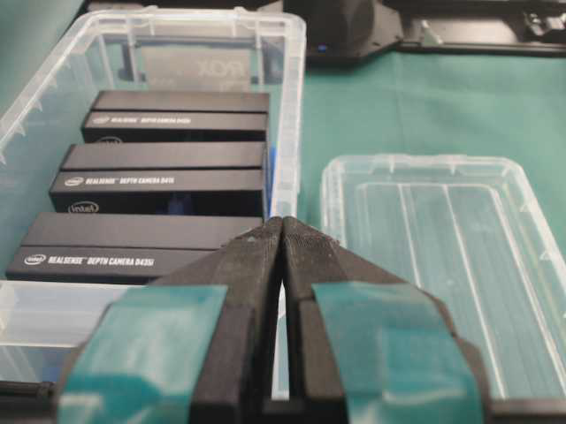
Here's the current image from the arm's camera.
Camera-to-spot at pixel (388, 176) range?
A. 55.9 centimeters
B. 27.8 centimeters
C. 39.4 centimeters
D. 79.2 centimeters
A
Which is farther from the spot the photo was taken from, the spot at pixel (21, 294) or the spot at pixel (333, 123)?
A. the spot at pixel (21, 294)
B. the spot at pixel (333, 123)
B
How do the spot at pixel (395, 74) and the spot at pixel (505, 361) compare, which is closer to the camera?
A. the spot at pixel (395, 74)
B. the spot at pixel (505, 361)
B
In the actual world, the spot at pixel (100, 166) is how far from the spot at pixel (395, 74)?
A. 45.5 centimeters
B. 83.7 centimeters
A
